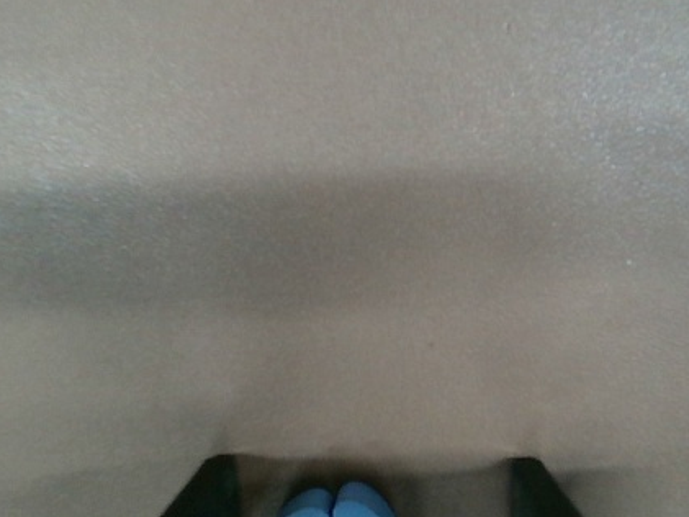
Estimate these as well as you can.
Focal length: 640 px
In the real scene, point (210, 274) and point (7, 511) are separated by 8.1cm, point to point.
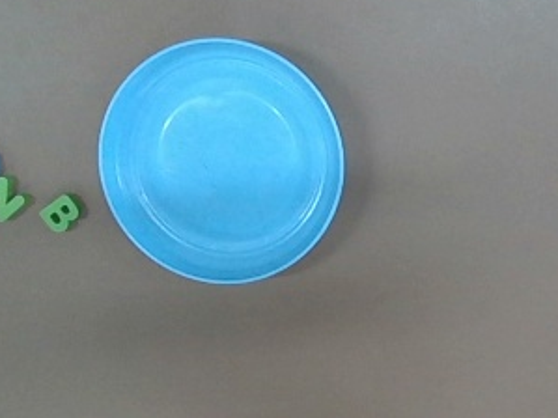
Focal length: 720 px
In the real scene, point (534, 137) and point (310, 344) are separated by 26.1cm, point to point.
